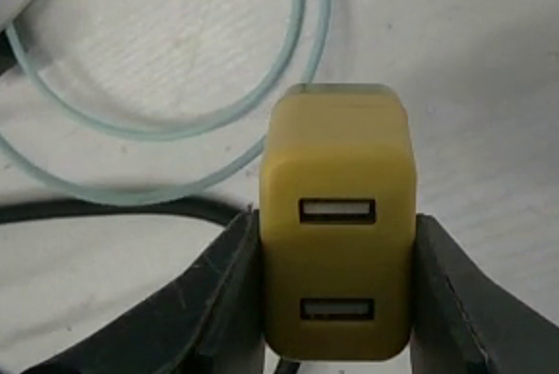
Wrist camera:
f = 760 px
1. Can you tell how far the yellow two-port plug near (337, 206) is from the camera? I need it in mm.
126 mm.
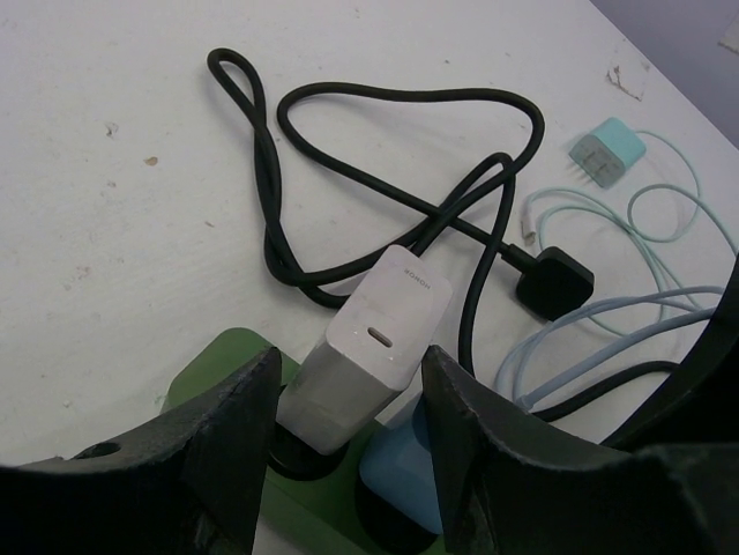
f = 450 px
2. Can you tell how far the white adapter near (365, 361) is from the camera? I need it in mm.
124 mm.
